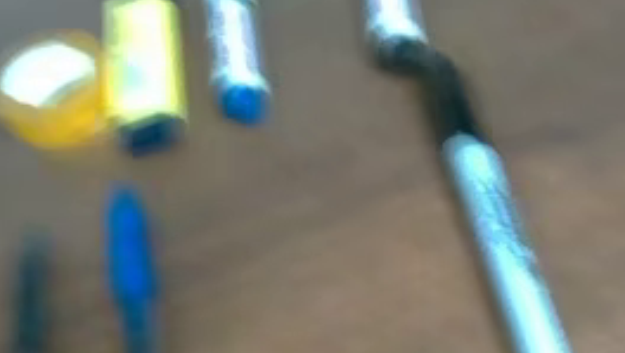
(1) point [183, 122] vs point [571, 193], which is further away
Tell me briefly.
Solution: I'd go with point [183, 122].
